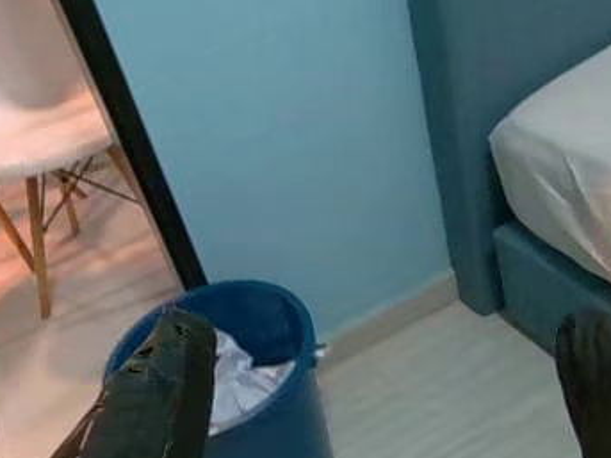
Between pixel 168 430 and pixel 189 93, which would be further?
pixel 189 93

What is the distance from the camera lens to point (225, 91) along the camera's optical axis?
37.49 inches

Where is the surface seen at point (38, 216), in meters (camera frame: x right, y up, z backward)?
(-0.557, 0.025, -1.520)

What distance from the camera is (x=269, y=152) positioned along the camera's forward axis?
101.8 cm

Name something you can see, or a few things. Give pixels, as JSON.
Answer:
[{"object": "blue bin", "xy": [243, 405]}]

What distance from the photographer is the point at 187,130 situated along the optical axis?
95.9 cm

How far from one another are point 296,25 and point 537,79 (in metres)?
0.36

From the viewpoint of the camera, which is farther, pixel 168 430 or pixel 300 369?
pixel 300 369

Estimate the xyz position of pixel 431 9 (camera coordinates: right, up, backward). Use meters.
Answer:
(0.163, 0.283, -0.957)

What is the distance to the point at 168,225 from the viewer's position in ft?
3.36

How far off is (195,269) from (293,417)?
0.30 meters

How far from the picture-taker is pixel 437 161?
1.13 metres

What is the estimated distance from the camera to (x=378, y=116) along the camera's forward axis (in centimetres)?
106.2

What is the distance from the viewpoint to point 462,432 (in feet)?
3.50

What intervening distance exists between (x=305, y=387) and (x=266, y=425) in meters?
0.07

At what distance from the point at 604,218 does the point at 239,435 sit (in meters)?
0.50

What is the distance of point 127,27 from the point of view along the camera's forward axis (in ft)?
2.85

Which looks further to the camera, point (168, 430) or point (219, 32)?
point (219, 32)
